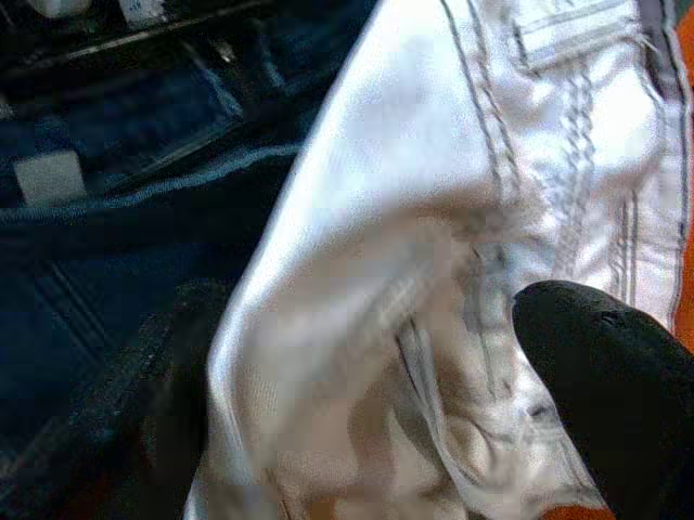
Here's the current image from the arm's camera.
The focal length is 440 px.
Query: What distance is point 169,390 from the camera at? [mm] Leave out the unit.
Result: 67
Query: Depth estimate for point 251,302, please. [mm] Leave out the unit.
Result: 79
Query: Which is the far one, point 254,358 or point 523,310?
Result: point 523,310
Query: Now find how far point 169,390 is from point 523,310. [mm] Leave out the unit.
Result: 78
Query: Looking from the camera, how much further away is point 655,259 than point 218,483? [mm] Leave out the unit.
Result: 102
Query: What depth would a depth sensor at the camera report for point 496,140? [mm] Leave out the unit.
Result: 112
